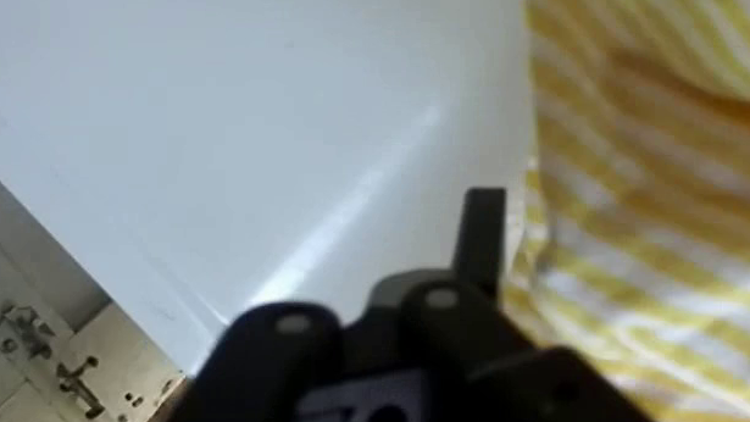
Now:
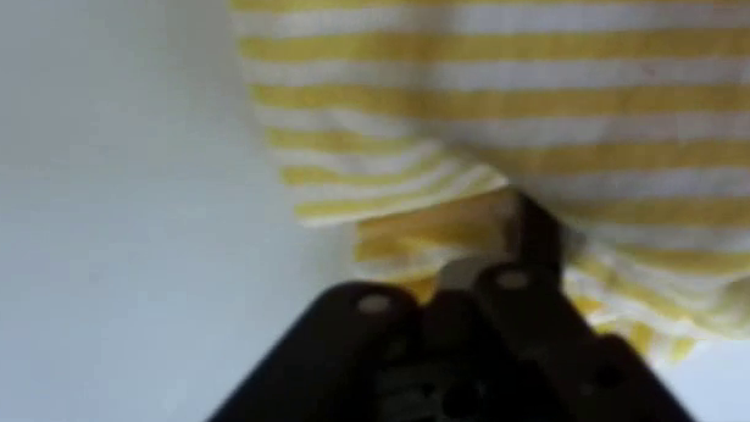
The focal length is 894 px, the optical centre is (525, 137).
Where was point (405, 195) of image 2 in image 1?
hidden
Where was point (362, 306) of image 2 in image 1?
on the gripper
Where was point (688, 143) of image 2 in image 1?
out of view
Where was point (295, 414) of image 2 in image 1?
on the gripper
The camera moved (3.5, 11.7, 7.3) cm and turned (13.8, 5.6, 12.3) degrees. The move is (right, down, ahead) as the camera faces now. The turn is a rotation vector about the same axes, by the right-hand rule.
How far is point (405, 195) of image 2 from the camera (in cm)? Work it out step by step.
Match in image 1: hidden, so can't triangulate
Estimated depth ≈ 15.6 cm
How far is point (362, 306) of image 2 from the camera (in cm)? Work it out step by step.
Match in image 1: it moves with the camera, so can't triangulate
Estimated depth ≈ 11.5 cm
